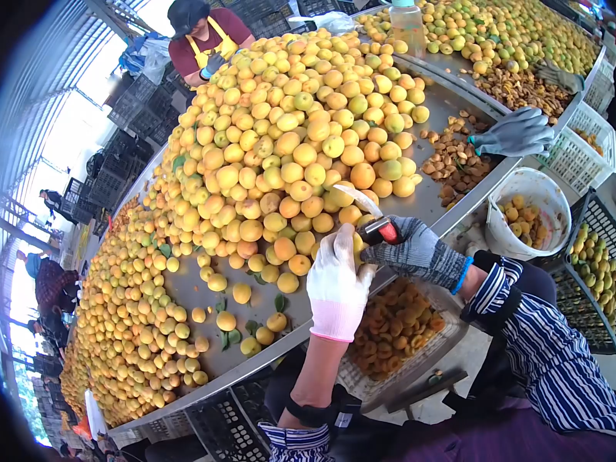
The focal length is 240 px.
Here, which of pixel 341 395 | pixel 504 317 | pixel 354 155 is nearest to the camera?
pixel 504 317

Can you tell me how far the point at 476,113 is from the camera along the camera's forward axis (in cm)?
41.9

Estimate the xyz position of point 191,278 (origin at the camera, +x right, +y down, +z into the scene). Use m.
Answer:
(-0.357, 0.138, 0.648)

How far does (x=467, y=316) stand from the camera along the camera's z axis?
0.28 m

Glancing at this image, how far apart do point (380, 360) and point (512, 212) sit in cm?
64.3

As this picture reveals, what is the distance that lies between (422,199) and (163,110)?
2.36m

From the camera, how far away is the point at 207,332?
545 mm

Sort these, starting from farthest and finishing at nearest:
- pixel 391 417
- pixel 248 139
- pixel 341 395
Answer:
pixel 391 417 → pixel 248 139 → pixel 341 395

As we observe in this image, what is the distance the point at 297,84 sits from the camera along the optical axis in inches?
18.98

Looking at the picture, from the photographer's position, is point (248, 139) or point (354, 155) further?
point (248, 139)

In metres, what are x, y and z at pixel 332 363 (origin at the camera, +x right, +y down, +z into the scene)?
(0.028, 0.171, 0.271)

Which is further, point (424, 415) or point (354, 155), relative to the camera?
point (424, 415)

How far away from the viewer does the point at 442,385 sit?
1.838 feet

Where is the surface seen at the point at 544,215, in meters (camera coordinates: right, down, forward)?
(0.785, -0.063, 0.492)

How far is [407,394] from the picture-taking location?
2.007 feet

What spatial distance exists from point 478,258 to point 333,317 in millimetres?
489

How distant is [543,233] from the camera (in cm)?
49.6

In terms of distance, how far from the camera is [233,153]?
51.8 centimetres

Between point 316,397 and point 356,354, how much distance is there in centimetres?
49.8

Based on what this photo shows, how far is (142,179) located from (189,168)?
705 mm

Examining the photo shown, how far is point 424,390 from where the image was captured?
58.7 centimetres

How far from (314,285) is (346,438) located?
0.983ft

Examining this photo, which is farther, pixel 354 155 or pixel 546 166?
pixel 546 166
